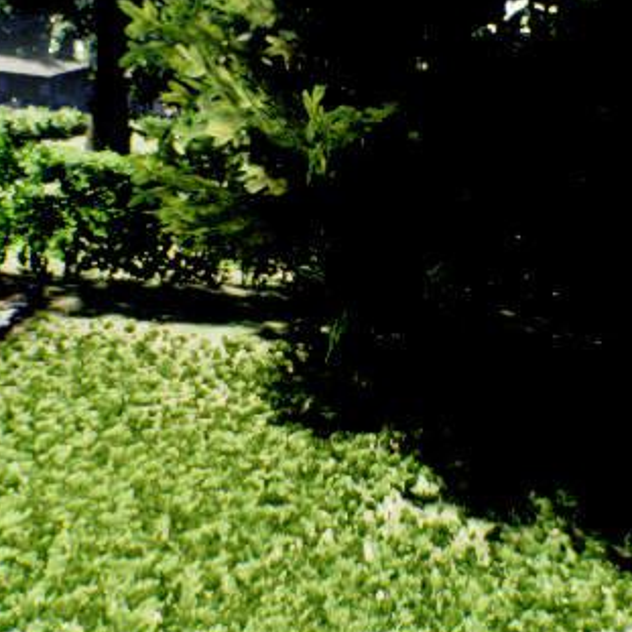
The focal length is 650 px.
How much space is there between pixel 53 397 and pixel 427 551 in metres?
3.42

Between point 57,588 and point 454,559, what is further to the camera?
point 454,559

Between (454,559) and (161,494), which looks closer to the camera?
(454,559)

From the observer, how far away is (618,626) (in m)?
3.66

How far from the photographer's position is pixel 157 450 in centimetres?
520

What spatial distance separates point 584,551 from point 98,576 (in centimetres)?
285

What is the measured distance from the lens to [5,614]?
11.7ft

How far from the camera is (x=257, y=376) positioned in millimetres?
6540

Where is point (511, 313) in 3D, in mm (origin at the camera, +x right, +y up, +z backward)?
(2950, 73, -9604)

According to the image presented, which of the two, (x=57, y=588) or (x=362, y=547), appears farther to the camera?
(x=362, y=547)

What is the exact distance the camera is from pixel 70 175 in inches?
330

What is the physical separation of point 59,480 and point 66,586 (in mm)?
1065

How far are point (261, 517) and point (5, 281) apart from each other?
20.7 feet

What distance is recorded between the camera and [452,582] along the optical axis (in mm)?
3933

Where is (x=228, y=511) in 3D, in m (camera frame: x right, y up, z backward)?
(-0.51, -1.18, -4.48)

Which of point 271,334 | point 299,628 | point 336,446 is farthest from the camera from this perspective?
point 271,334

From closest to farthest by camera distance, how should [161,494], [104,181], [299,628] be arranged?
[299,628], [161,494], [104,181]

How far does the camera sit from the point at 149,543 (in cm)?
411

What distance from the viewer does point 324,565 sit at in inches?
159

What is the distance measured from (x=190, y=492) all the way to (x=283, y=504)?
0.61 meters

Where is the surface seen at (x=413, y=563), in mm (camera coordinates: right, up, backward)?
(597, -1396, -4051)

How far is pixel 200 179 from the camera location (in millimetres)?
6619

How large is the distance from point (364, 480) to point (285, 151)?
2.68m
